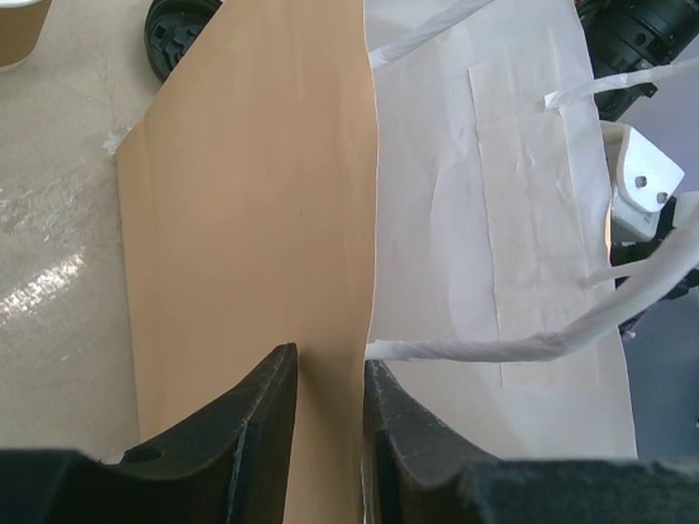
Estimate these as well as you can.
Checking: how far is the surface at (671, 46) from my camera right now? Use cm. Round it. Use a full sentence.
The surface at (671, 46) lies at roughly 27 centimetres from the camera.
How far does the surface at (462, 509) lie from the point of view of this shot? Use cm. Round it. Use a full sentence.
The surface at (462, 509) sits 4 centimetres from the camera.
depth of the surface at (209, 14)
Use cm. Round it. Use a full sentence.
The surface at (209, 14) lies at roughly 40 centimetres from the camera.
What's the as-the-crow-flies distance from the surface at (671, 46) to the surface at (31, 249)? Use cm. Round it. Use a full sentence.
The segment joining the surface at (671, 46) and the surface at (31, 249) has a length of 40 centimetres.
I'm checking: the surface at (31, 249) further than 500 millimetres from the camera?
No.
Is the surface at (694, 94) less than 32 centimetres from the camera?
No.
